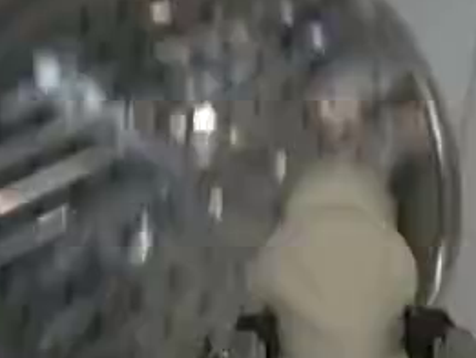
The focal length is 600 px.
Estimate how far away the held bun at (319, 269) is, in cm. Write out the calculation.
Real size ≈ 5.7 cm
Endpoints: (256, 269), (416, 269)
Size in the image = 416 - 256 = 160 px
Distance = focal length · real size / size in the image = 600 · 5.7 / 160 = 21.4 cm
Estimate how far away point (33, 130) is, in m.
0.33
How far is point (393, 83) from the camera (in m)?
0.38
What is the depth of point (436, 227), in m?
0.37
